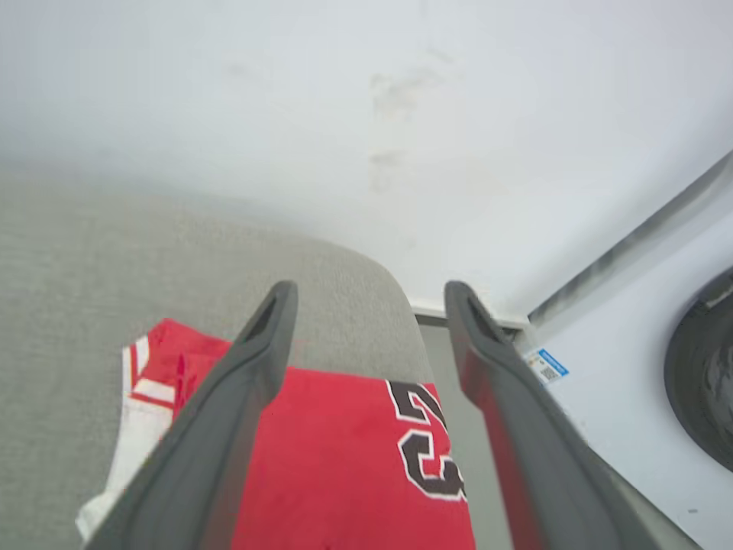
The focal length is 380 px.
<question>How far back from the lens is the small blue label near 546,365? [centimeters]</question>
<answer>85.4 cm</answer>
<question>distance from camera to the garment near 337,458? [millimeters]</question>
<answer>207 mm</answer>
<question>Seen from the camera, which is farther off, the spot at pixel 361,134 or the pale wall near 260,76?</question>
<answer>The spot at pixel 361,134</answer>
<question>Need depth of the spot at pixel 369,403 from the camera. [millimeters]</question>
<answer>247 mm</answer>
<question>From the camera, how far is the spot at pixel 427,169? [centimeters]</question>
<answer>52.5 cm</answer>
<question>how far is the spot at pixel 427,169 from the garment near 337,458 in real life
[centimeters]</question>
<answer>41.7 cm</answer>
